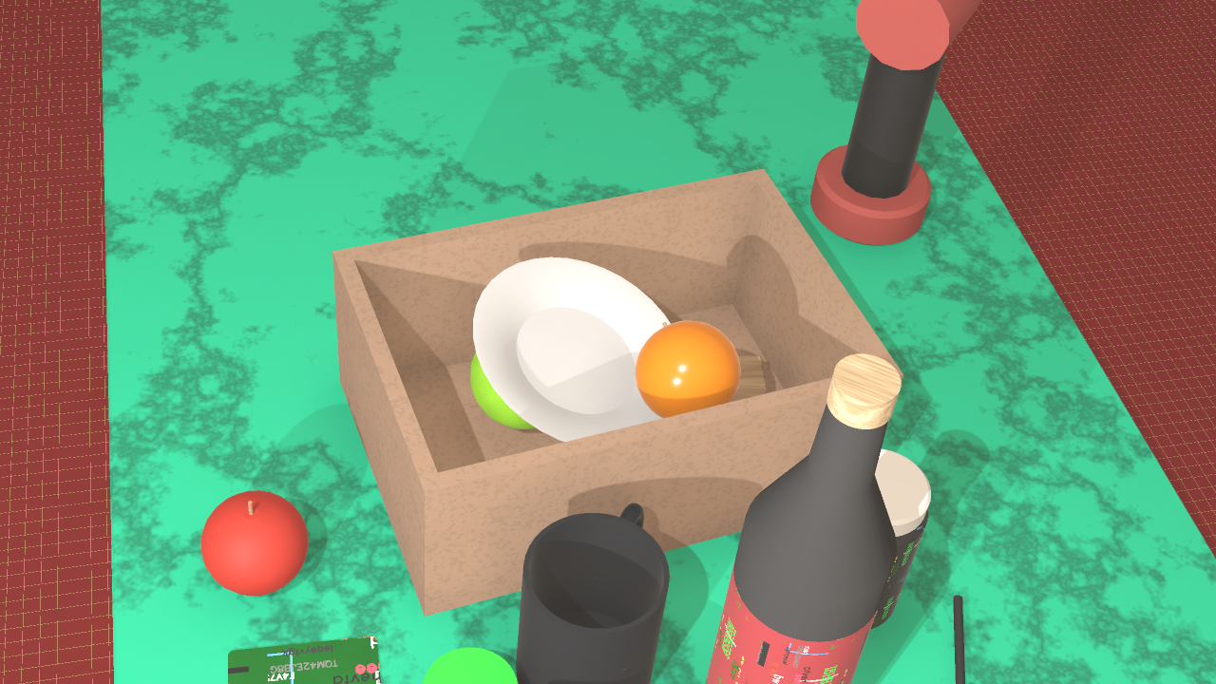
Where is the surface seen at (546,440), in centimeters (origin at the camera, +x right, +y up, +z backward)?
(-4.1, -6.5, -104.4)

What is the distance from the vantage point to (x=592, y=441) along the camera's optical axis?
2.929ft

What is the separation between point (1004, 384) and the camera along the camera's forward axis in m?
1.119

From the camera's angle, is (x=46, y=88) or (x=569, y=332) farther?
(x=46, y=88)

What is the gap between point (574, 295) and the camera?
39.84 inches

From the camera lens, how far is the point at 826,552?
0.740 m

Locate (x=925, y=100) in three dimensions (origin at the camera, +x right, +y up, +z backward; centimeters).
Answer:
(23.0, 17.5, -113.6)

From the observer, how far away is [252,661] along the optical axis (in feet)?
2.990

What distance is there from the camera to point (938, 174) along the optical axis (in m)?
1.278

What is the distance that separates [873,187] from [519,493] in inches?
17.31

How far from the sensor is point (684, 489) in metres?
0.950

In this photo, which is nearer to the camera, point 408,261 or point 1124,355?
point 408,261

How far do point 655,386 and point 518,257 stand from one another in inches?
6.02

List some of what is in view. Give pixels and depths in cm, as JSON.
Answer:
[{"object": "plate", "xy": [565, 345], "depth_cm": 99.1}, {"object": "mug", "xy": [595, 593], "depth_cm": 93.7}]

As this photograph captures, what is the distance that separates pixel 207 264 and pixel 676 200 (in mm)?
348

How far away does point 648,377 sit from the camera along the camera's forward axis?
940 mm

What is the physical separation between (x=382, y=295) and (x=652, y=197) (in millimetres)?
190

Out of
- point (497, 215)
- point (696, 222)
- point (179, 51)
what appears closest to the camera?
point (696, 222)
